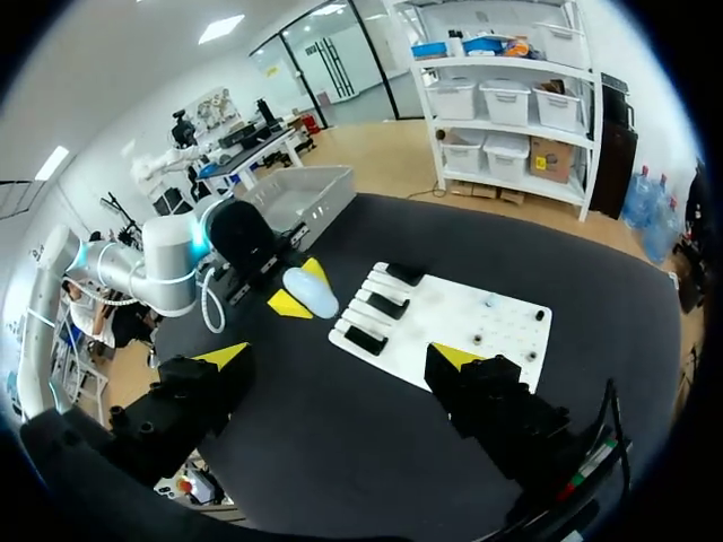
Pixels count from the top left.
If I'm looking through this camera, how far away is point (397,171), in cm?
211.1cm

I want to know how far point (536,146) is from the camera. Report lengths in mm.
1033mm

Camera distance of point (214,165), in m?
1.860m

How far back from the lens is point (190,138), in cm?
226.8cm

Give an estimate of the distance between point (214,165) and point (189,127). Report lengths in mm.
1226mm

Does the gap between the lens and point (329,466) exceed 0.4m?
no

